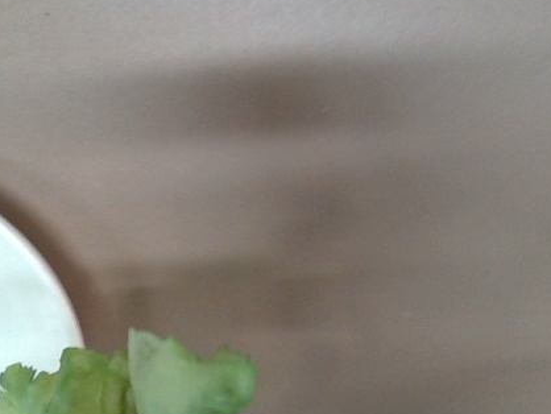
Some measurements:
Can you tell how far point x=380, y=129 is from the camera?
0.220 metres

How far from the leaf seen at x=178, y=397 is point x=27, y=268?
0.143 metres

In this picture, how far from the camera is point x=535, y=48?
0.210 metres

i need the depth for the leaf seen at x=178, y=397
0.122 metres

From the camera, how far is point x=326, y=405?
0.262 metres

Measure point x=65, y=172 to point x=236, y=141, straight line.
0.080 metres

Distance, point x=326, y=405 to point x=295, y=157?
0.130 metres

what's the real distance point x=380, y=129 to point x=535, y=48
0.067 metres

